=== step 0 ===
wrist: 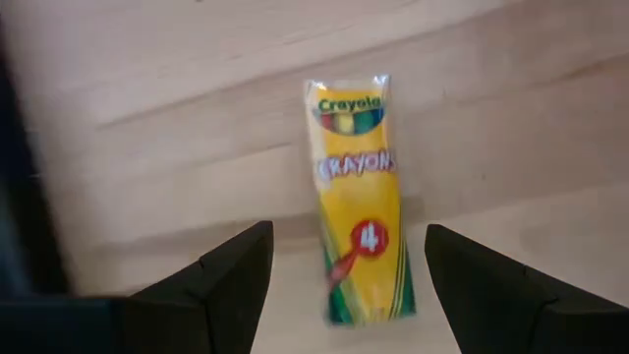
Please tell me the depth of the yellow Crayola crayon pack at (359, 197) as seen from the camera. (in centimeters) Around 12.3 centimetres.
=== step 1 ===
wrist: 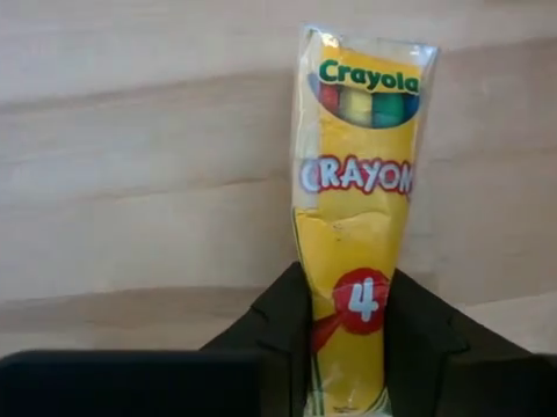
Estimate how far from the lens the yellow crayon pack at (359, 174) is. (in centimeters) Around 7.7 centimetres.
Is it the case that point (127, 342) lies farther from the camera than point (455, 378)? Yep.
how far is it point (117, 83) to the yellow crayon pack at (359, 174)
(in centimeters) Around 7.7 centimetres.
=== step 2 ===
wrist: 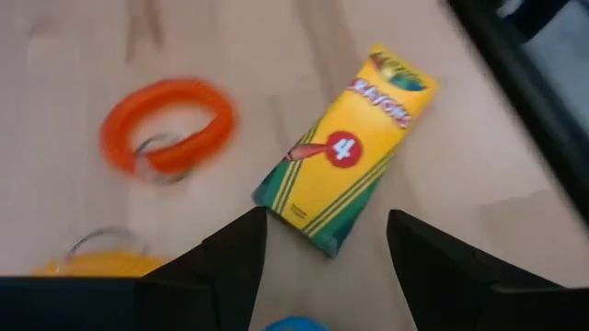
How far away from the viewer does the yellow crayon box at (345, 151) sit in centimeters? Around 11.9 centimetres.
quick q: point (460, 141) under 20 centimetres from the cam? Yep.
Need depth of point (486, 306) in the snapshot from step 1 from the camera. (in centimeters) Around 11.9 centimetres.
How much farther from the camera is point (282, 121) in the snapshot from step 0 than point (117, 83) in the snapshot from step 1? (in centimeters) 2.3 centimetres.
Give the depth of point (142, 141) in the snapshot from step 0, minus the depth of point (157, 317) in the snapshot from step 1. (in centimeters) 2.1 centimetres.
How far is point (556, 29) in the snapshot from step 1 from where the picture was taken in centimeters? Around 11.3 centimetres.
